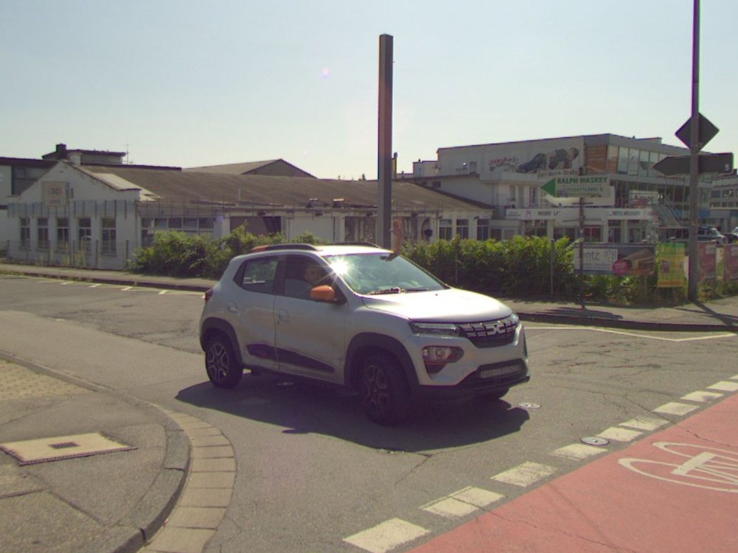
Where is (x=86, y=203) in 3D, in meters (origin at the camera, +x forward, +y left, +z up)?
(38.19, 15.82, 3.92)

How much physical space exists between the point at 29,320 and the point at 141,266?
12.8m

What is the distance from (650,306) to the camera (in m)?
13.3

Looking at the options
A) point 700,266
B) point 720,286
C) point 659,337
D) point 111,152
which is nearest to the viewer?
point 659,337

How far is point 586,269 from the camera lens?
14824 millimetres

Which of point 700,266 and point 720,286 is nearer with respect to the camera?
point 700,266

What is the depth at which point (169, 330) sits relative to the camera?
11.6 m

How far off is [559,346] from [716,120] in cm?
743

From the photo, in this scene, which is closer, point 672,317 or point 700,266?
point 672,317

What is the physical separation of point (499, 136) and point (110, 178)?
50.4m

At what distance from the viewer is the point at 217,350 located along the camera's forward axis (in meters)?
7.73

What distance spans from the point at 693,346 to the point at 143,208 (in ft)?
95.6

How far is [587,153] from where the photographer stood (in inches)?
2831

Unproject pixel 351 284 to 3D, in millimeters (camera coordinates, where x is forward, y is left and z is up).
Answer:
(6379, 170, -63)

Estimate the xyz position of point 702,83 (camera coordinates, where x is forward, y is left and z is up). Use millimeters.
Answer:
(14740, -6431, 3652)

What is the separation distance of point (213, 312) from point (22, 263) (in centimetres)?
2730

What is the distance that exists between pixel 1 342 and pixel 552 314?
9.04 m

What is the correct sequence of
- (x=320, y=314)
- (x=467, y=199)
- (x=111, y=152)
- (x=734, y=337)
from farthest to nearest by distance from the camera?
(x=111, y=152) → (x=467, y=199) → (x=734, y=337) → (x=320, y=314)

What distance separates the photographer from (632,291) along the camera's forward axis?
46.9ft

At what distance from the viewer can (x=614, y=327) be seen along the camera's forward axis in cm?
1161

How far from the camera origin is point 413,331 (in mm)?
5770

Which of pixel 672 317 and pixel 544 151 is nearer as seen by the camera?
pixel 672 317

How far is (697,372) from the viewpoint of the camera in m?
8.19
